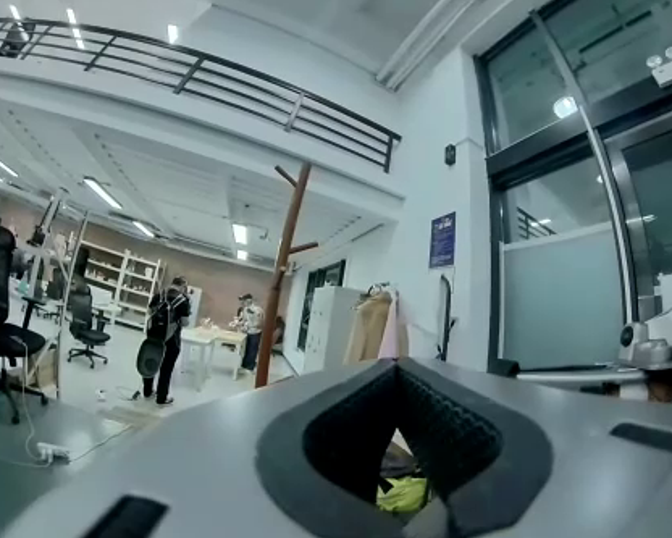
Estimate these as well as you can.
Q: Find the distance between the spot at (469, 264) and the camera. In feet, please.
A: Around 5 feet.
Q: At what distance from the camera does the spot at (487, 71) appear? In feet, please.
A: Around 7 feet.
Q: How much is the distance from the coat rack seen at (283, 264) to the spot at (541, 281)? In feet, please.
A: Around 6 feet.
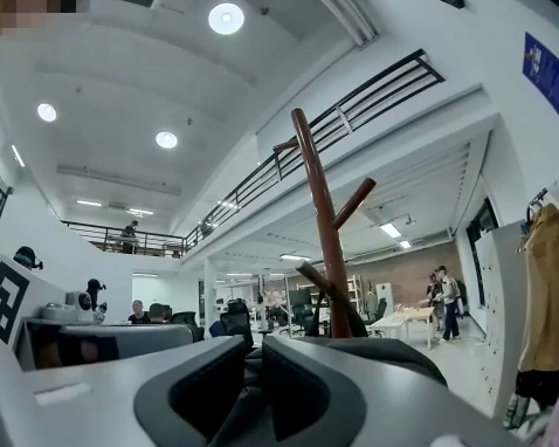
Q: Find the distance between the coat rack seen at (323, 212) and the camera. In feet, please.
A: Around 1 foot.
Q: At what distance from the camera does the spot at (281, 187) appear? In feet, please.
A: Around 8 feet.
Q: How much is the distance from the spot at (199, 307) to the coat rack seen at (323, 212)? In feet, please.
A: Around 26 feet.
